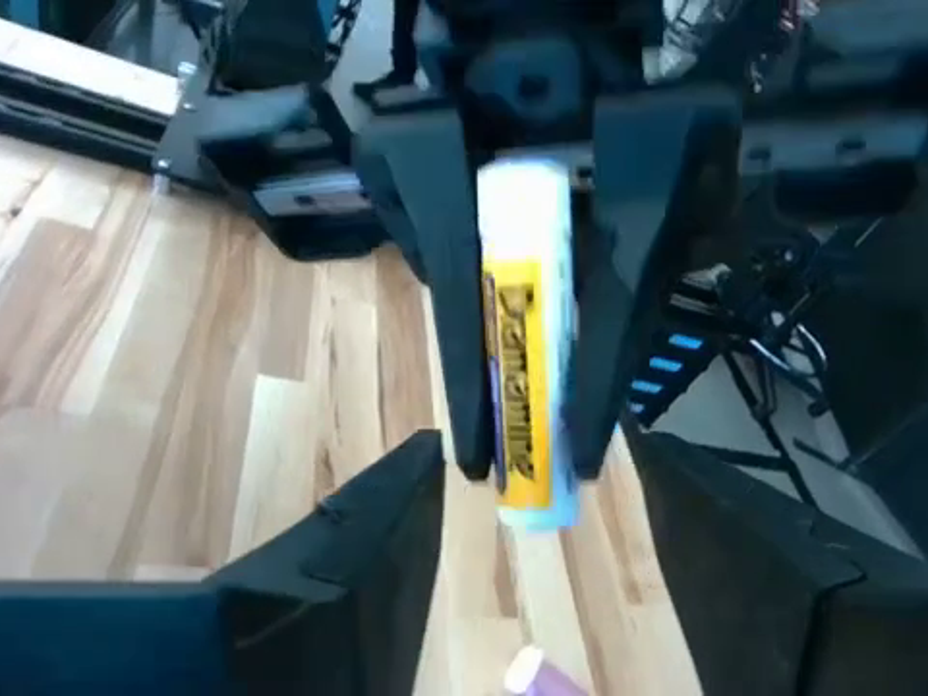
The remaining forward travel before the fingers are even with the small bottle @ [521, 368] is 0.023m.
